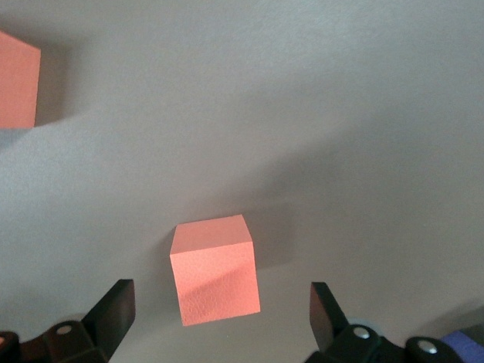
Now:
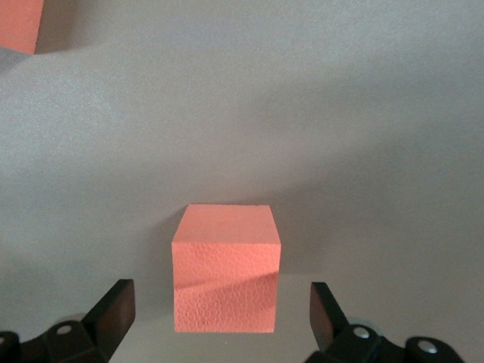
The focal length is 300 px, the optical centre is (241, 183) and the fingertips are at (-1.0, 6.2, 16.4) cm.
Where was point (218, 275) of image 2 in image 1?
[209, 274]
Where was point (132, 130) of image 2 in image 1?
[122, 174]
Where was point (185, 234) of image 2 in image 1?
[178, 247]
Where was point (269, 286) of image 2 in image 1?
[249, 275]
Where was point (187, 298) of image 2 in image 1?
[189, 297]
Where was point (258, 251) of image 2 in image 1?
[236, 249]
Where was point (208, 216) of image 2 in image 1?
[194, 231]
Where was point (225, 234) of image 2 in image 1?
[209, 241]
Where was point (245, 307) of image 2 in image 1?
[234, 295]
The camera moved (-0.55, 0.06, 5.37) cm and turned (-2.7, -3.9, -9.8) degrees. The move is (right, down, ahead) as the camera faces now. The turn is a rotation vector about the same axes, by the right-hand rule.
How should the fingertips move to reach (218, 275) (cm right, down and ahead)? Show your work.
Same point in image 1: (209, 274)
Lens distortion: small
Without the rotation = (209, 274) rotated by (2.7, 3.9, 9.8) degrees = (216, 253)
Disparity in y = 253 - 275 = -22 px
Pixels from centre = 253 - 183 = 70 px
Depth = (focal length * move down - pixels from centre * move ahead) / disparity = (300 * 0.06 - 70 * 5.37) / (-22) = (18 - 375.9) / (-22) = -357.9 / (-22) = 16.3 cm
Right of the camera = (x - centre x) * depth / focal length = (218 - 241) * 16.3 / 300 = -1.2 cm
Down from the camera = (y - centre y) * depth / focal length = (275 - 183) * 16.3 / 300 = 5.0 cm
From the fingertips = (right, down, depth) - fingertips = (-1.2, 5.0, 16.3) - (-1.0, 6.2, 16.4) = (-0.2, -1.2, -0.1) cm
Would the fingertips close on that exact spot? maybe
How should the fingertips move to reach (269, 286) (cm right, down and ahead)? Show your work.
Same point in image 1: (249, 275)
Lens distortion: small
Without the rotation = (249, 275) rotated by (2.7, 3.9, 9.8) degrees = (255, 262)
Disparity in y = 262 - 286 = -24 px
Pixels from centre = 262 - 183 = 79 px
Depth = (focal length * move down - pixels from centre * move ahead) / disparity = (300 * 0.06 - 79 * 5.37) / (-24) = (18 - 424.23) / (-24) = -406.23 / (-24) = 16.9 cm
Right of the camera = (x - centre x) * depth / focal length = (269 - 241) * 16.9 / 300 = 1.6 cm
Down from the camera = (y - centre y) * depth / focal length = (286 - 183) * 16.9 / 300 = 5.8 cm
From the fingertips = (right, down, depth) - fingertips = (1.6, 5.8, 16.9) - (-1.0, 6.2, 16.4) = (2.6, -0.4, 0.5) cm
Would the fingertips close on that exact spot? maybe
